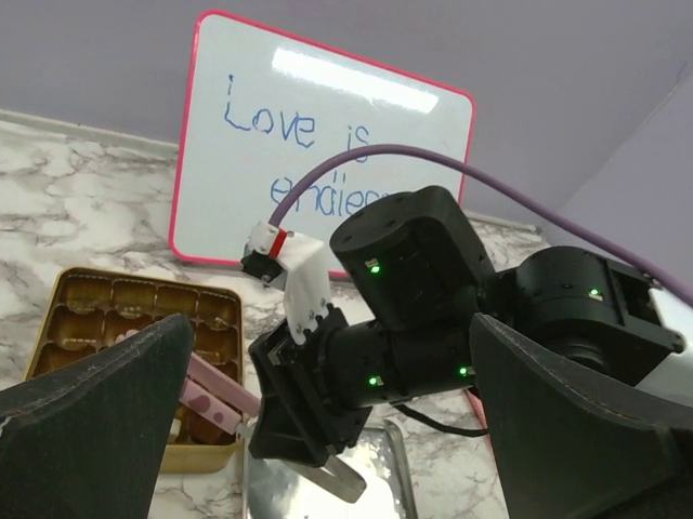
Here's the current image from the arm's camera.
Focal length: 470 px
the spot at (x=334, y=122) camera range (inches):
24.9
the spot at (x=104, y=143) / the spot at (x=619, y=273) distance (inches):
27.0
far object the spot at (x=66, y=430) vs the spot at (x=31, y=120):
spot at (x=31, y=120)
